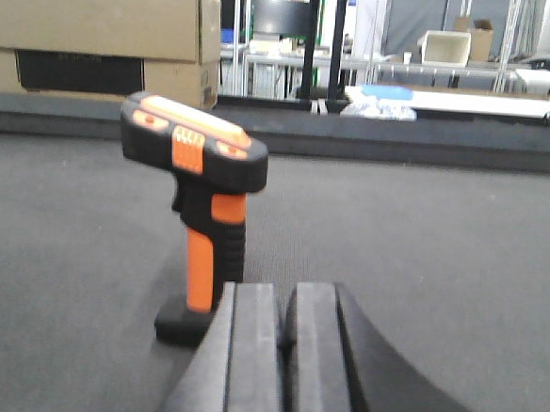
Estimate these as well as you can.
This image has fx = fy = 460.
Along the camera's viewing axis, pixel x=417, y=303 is 45.3 cm out.
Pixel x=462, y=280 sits 49.9 cm from the camera.
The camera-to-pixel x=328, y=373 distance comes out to 8.7 cm.
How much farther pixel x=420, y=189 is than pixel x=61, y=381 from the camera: 44.3 cm.
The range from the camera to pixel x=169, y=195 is 68.8 cm.
